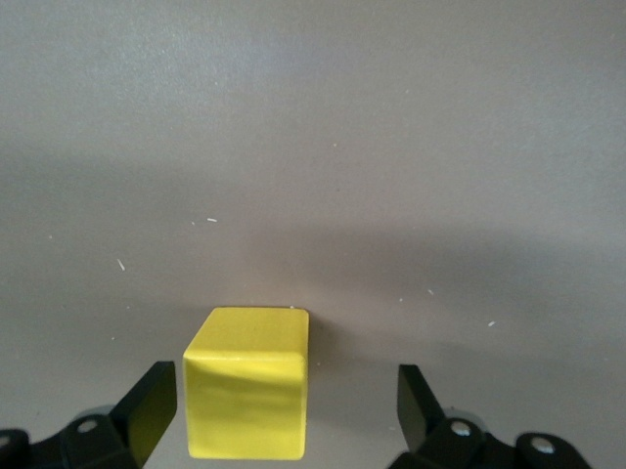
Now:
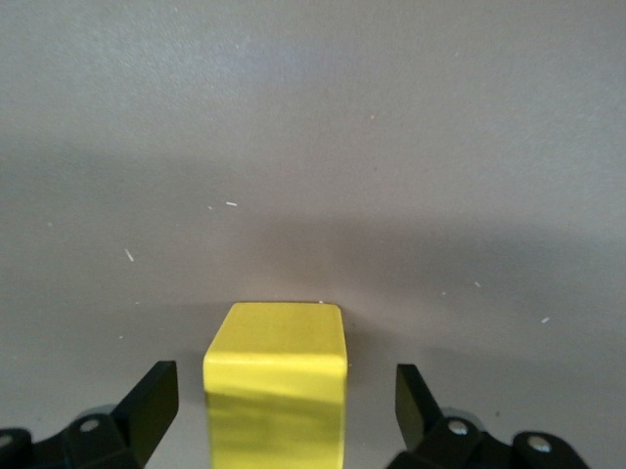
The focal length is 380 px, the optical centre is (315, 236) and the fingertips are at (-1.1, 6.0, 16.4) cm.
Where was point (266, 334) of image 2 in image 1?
[239, 335]
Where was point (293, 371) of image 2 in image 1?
[260, 366]
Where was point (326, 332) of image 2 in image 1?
[291, 333]
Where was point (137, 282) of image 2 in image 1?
[128, 289]
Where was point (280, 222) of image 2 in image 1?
[255, 236]
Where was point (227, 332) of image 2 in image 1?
[205, 333]
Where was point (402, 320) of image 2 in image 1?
[364, 324]
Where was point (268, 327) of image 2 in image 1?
[242, 329]
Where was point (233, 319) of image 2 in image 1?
[211, 321]
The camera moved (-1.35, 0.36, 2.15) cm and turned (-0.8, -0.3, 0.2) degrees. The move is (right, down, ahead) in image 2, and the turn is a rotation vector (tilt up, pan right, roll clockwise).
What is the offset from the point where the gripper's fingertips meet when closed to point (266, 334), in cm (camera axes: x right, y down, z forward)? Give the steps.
Match in image 1: (239, 335)
Lens distortion: small
Corrected for the turn = (239, 335) rotated by (0.8, 0.3, -0.2) degrees = (242, 330)
Shift in x = 242 - 266 = -24 px
Pixels from centre = 242 - 315 = -73 px
Depth = (focal length * move right - pixels from centre * move ahead) / shift = (380 * (-1.35) - (-73) * 2.15) / (-24) = (-513 - (-156.95)) / (-24) = -356.05 / (-24) = 14.8 cm
Right of the camera = (x - centre x) * depth / focal length = (266 - 315) * 14.8 / 380 = -1.9 cm
Down from the camera = (y - centre y) * depth / focal length = (334 - 236) * 14.8 / 380 = 3.8 cm
From the fingertips = (right, down, depth) - fingertips = (-1.9, 3.8, 14.8) - (-1.1, 6.0, 16.4) = (-0.8, -2.2, -1.6) cm
Between the fingers? no
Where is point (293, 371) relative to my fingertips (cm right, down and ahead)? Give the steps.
Match in image 1: (260, 366)
Lens distortion: small
Corrected for the turn = (260, 366) rotated by (0.8, 0.3, -0.2) degrees = (263, 360)
Shift in x = 263 - 293 = -30 px
Pixels from centre = 263 - 315 = -52 px
Depth = (focal length * move right - pixels from centre * move ahead) / shift = (380 * (-1.35) - (-52) * 2.15) / (-30) = (-513 - (-111.8)) / (-30) = -401.2 / (-30) = 13.4 cm
Right of the camera = (x - centre x) * depth / focal length = (293 - 315) * 13.4 / 380 = -0.8 cm
Down from the camera = (y - centre y) * depth / focal length = (371 - 236) * 13.4 / 380 = 4.8 cm
From the fingertips = (right, down, depth) - fingertips = (-0.8, 4.8, 13.4) - (-1.1, 6.0, 16.4) = (0.3, -1.2, -3.0) cm
Between the fingers? maybe
